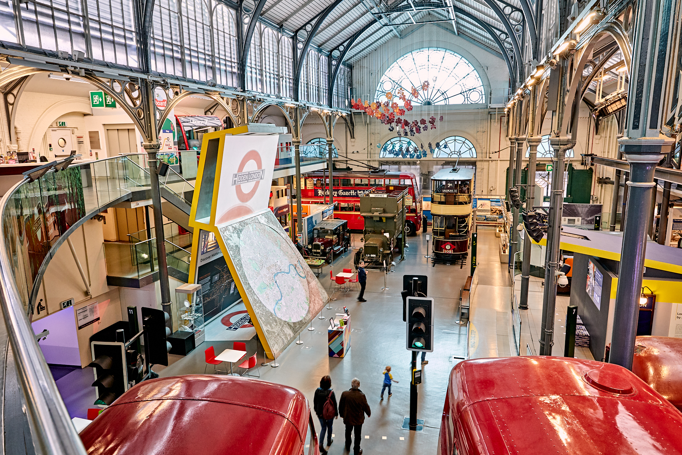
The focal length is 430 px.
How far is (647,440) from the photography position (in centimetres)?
286

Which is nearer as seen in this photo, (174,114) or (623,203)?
(623,203)

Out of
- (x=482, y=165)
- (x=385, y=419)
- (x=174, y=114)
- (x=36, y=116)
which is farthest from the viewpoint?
(x=482, y=165)

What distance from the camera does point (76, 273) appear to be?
11430 mm

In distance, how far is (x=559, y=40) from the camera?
26.3ft

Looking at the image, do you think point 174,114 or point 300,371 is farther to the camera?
point 174,114

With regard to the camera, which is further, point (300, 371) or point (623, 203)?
point (623, 203)

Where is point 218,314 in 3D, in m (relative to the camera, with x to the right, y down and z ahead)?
(-4.00, 2.85, 14.12)

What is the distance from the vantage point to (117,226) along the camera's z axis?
614 inches

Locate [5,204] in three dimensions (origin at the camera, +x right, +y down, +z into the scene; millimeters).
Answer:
(-3583, -249, 4605)

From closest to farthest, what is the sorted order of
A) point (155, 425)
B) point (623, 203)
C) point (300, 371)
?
point (155, 425) < point (300, 371) < point (623, 203)

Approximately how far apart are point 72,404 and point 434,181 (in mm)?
16084

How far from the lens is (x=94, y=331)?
12.2m

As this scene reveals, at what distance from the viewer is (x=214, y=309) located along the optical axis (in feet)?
45.6

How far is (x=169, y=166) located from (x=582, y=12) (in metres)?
10.5

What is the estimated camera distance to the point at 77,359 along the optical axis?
1183cm

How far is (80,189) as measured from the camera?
9.24 m

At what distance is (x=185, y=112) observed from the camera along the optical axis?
23.6 meters

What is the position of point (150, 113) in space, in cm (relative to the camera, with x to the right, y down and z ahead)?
(-534, -320, 1211)

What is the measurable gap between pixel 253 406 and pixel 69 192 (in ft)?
24.9

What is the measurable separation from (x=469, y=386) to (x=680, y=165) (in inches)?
412

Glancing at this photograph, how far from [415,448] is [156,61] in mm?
12895

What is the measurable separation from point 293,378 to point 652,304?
25.5 ft
